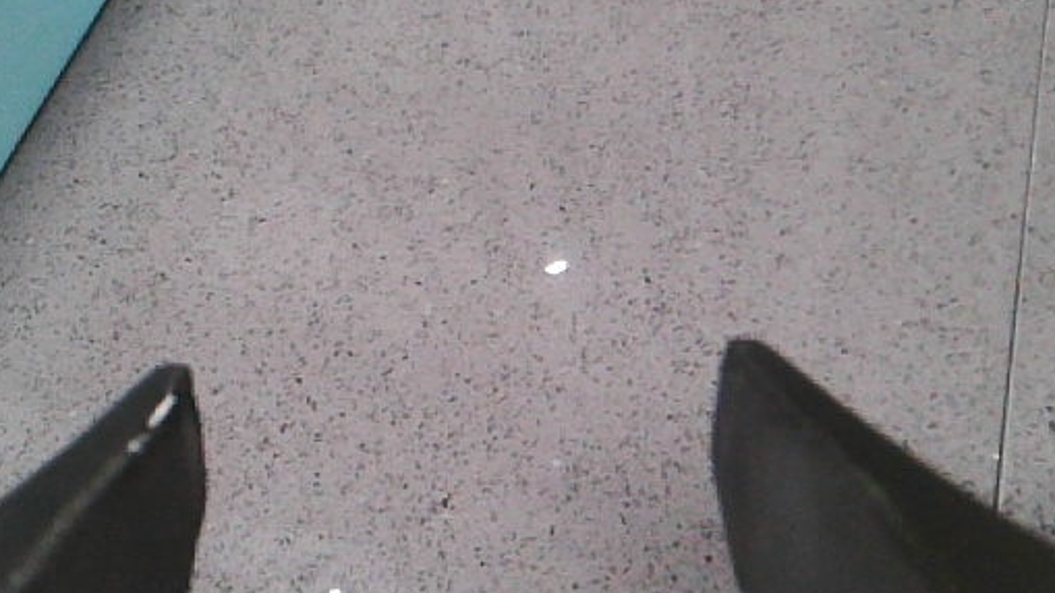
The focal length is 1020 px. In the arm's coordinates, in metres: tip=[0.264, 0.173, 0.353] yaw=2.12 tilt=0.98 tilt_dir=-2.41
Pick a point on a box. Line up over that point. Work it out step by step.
Box: pixel (21, 30)
Going straight down, the gripper lands: below the image
Gap right in the image: about -0.254 m
Gap up in the image: about 0.267 m
Image right, in the arm's axes = (cos(yaw), sin(yaw)) = (cos(2.12), sin(2.12)) = (-0.522, 0.853)
Image up, in the arm's axes = (-sin(yaw), cos(yaw)) = (-0.853, -0.522)
Move = gap right * image right + gap up * image up = -0.254 * (-0.522, 0.853) + 0.267 * (-0.853, -0.522) = (-0.095, -0.356) m
Target = tip + move = (0.264, 0.173) + (-0.095, -0.356) = (0.169, -0.183) m
Distance to move = sqrt((-0.095)^2 + (-0.356)^2) = 0.368 m
Already lined up (within 0.02 m)? 0.368 >= 0.02, so no
